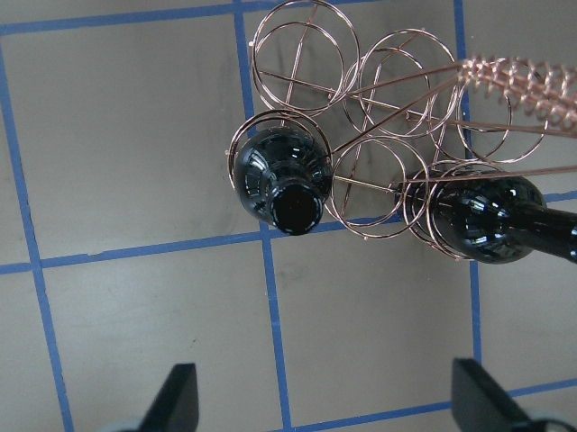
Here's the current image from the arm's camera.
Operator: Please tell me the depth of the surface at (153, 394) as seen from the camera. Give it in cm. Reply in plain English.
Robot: Approximately 47.1 centimeters.
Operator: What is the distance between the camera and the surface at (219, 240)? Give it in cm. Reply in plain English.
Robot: 45.6 centimeters, roughly.
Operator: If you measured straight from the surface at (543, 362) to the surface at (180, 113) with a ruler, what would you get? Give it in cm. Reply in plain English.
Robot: Straight line: 52.1 centimeters.
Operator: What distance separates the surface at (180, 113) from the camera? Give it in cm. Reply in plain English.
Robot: 43.4 centimeters from the camera.
